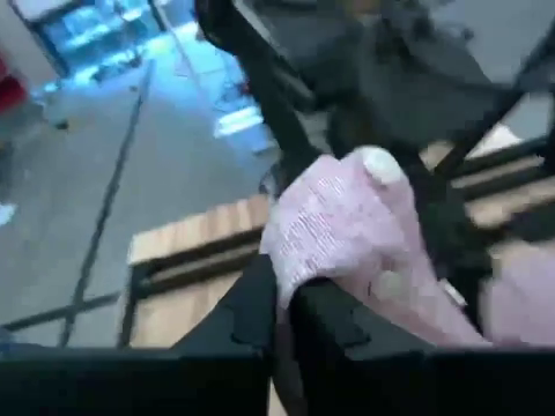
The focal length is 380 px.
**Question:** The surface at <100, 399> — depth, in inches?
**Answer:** 1.3 inches

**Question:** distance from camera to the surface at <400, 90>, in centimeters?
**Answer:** 22.5 centimeters

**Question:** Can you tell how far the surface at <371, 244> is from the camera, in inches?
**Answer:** 3.6 inches

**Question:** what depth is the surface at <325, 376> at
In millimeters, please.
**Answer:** 67 millimeters

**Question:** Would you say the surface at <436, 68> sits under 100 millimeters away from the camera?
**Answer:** no

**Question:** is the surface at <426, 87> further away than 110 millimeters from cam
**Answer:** yes

